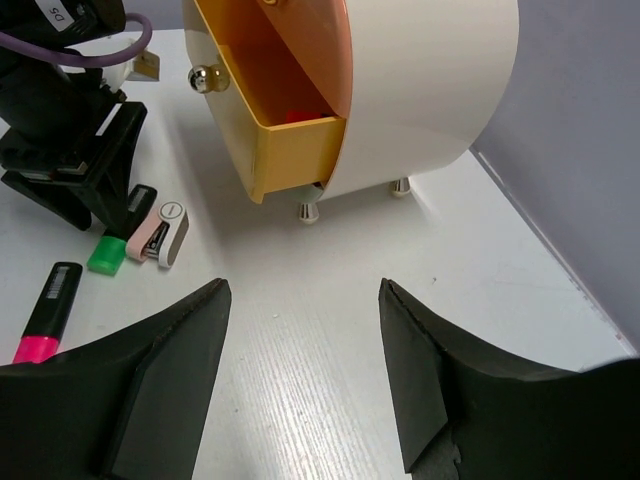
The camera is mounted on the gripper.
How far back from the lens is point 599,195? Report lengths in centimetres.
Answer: 44.8
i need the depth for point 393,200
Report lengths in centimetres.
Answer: 48.3
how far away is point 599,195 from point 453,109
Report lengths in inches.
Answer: 9.7
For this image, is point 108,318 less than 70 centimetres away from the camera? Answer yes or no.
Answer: yes
